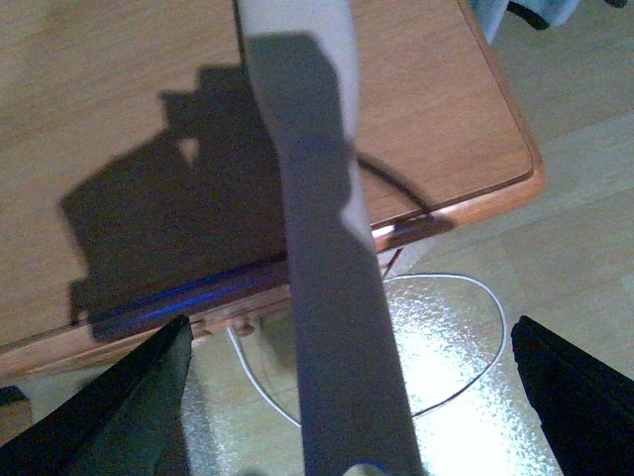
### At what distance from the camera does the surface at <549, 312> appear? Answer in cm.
65.3 cm.

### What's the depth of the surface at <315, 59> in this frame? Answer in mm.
140 mm.

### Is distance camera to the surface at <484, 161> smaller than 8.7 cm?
No.

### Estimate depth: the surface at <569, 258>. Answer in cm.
67.0 cm.

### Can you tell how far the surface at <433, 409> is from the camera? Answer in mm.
635 mm.

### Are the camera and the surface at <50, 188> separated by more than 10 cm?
Yes.

